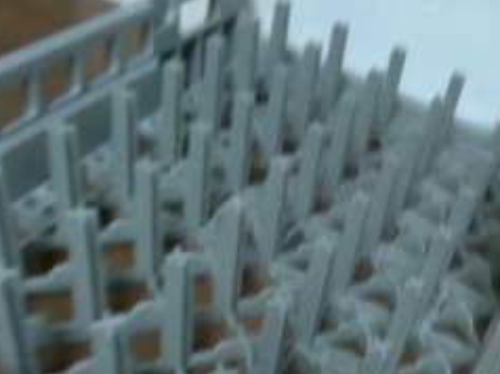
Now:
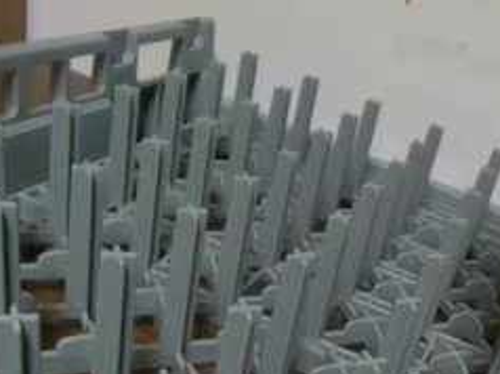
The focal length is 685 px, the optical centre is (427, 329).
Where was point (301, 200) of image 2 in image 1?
[332, 151]
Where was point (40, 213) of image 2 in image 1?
[107, 178]
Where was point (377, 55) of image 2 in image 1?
out of view
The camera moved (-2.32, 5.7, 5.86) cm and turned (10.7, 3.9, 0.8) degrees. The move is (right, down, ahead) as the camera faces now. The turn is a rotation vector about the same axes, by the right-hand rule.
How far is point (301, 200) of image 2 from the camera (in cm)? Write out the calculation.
Match in image 1: (332, 151)
Lens distortion: small
Corrected for the turn = (332, 151) rotated by (-10.7, -3.9, -0.8) degrees = (286, 283)
Disparity in y = 283 - 200 = 83 px
Pixels from centre = 283 - 329 = -46 px
Depth = (focal length * move down - pixels from centre * move ahead) / disparity = (685 * 5.7 - (-46) * 5.86) / 83 = (3904.5 - (-269.56)) / 83 = 4174.06 / 83 = 50.3 cm
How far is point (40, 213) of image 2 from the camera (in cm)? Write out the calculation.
Match in image 1: (107, 178)
Lens distortion: small
Corrected for the turn = (107, 178) rotated by (-10.7, -3.9, -0.8) degrees = (55, 310)
Disparity in y = 310 - 213 = 97 px
Pixels from centre = 310 - 329 = -19 px
Depth = (focal length * move down - pixels from centre * move ahead) / disparity = (685 * 5.7 - (-19) * 5.86) / 97 = (3904.5 - (-111.34)) / 97 = 4015.84 / 97 = 41.4 cm
